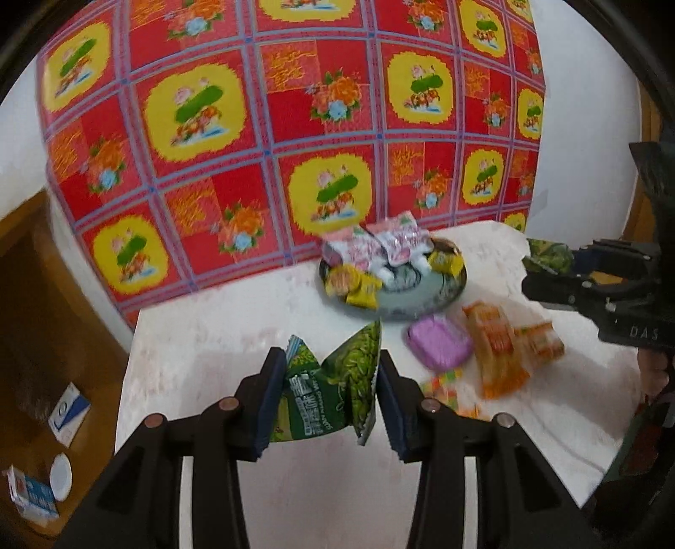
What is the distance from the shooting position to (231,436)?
64 millimetres

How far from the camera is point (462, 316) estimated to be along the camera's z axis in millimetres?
242

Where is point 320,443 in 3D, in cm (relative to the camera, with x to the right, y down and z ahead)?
(-0.5, 11.4, 16.5)

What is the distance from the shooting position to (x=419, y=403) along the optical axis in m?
0.08

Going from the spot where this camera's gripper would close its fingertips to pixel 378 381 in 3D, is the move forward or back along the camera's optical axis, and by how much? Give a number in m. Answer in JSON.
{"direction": "back", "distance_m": 0.029}

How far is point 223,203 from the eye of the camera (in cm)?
28.7

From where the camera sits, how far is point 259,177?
0.28 m

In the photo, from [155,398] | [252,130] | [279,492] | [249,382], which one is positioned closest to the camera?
[249,382]

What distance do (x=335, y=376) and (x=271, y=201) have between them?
0.26 m

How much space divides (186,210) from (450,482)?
0.34 m

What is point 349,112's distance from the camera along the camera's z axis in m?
0.26

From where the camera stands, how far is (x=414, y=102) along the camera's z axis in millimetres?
270

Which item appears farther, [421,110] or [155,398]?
[421,110]

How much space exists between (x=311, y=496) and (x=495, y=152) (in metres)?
0.54

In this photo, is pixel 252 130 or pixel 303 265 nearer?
pixel 252 130

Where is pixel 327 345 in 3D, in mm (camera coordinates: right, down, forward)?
(0, 54, 238)

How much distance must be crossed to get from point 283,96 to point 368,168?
148 mm

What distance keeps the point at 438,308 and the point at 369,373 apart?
166mm

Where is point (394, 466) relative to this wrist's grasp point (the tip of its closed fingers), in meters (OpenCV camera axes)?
(0.047, 0.089, 0.013)

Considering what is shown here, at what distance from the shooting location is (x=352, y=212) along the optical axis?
13.81 inches

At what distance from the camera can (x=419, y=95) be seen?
0.26 m

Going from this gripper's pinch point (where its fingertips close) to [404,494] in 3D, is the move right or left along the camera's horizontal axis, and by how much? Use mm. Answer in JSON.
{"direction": "right", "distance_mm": 52}

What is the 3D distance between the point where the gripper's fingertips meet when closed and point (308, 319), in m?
0.14

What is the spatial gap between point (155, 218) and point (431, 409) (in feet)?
1.11

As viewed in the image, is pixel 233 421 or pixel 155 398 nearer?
pixel 233 421

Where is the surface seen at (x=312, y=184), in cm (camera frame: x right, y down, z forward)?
(-1.9, -13.1, 31.0)

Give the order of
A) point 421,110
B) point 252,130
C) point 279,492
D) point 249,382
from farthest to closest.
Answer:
1. point 421,110
2. point 252,130
3. point 279,492
4. point 249,382
